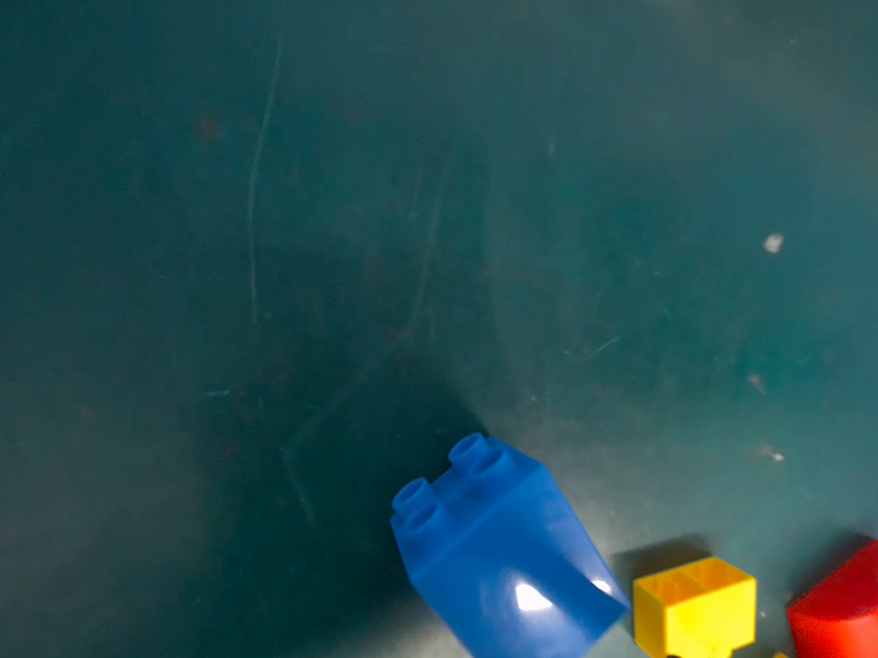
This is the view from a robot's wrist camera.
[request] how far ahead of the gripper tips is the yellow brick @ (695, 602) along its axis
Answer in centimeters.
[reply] 2.3 centimeters
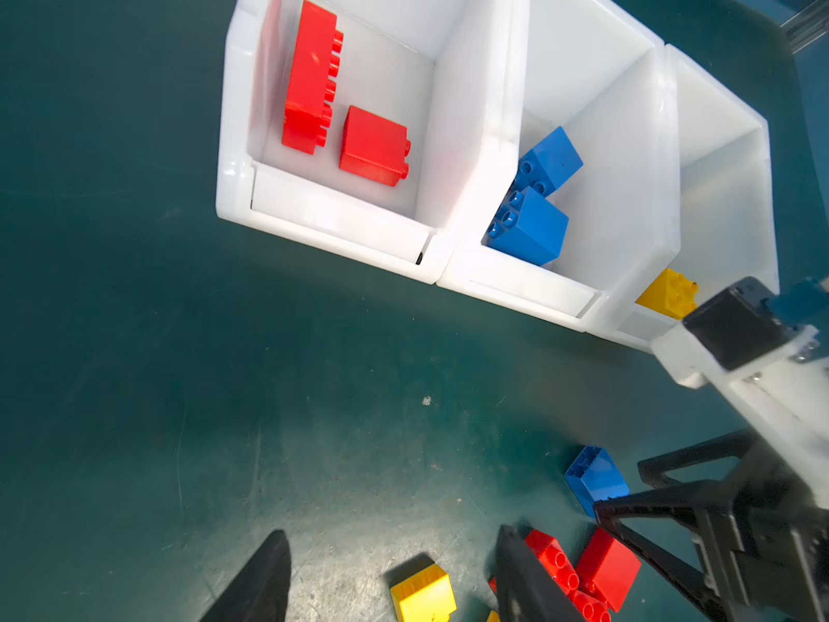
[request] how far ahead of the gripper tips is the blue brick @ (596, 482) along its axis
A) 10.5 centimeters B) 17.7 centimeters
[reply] A
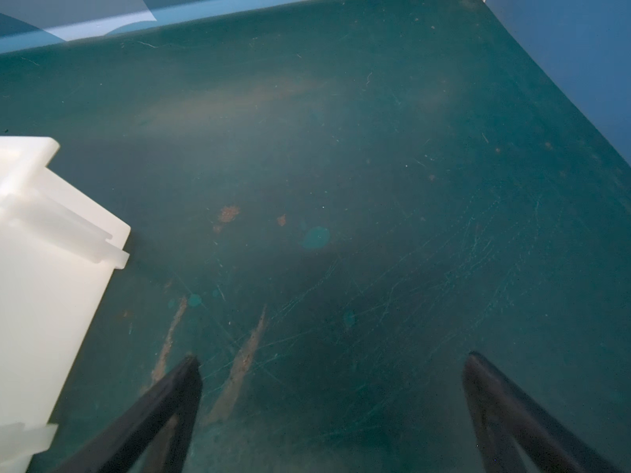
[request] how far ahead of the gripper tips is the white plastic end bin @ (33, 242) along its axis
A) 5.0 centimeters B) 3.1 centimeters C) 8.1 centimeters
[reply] A
